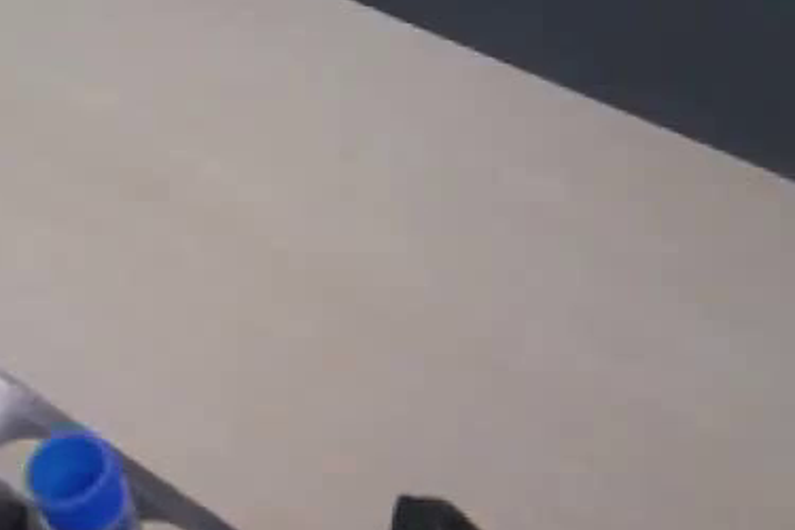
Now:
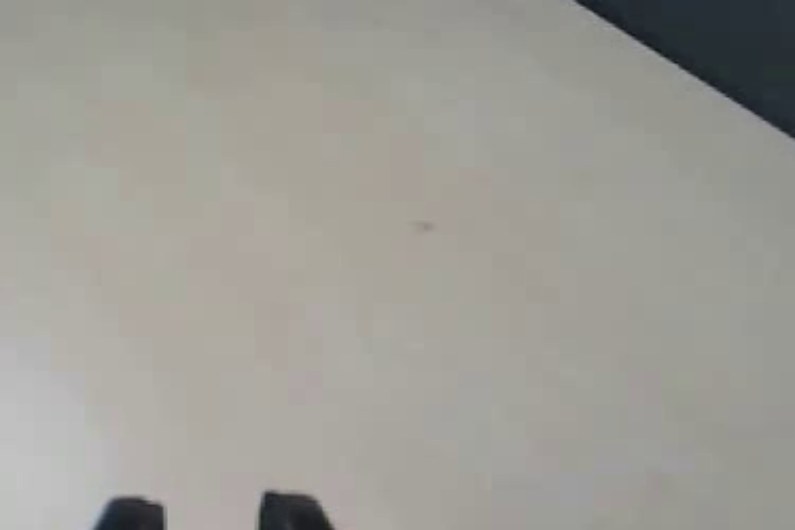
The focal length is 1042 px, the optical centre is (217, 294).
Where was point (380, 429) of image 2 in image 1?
out of view
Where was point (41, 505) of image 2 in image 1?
out of view
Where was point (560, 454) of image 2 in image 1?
out of view
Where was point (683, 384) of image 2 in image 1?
out of view
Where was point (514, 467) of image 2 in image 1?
out of view
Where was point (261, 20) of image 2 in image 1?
out of view
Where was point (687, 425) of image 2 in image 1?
out of view
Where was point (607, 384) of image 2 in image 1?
out of view
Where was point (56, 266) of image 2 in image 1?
out of view
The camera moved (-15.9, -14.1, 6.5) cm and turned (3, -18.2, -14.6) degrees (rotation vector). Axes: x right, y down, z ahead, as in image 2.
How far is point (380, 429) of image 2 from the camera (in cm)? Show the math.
Match in image 1: out of view, so can't triangulate
Depth ≈ 37.1 cm
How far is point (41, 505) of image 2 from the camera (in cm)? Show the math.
Match in image 1: out of view, so can't triangulate
Depth ≈ 34.4 cm
